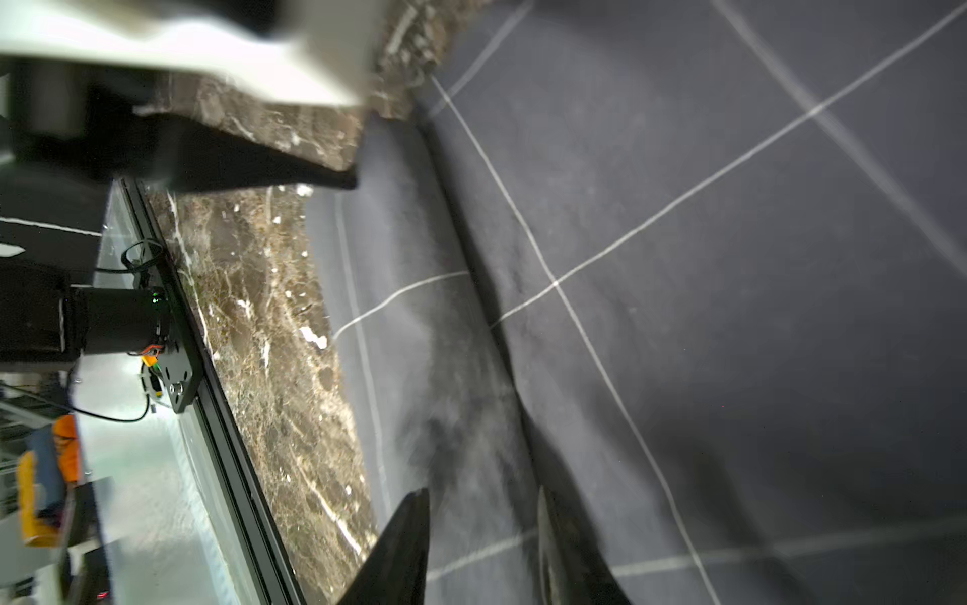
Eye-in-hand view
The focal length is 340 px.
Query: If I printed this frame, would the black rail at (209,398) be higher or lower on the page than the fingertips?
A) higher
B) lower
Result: A
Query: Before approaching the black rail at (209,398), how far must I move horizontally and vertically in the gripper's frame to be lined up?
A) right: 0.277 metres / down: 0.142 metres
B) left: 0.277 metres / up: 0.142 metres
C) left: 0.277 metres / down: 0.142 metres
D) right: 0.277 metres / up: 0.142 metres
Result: C
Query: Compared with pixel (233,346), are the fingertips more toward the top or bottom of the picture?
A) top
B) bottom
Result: B
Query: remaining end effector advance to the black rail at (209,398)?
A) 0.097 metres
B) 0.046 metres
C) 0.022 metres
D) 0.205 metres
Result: D
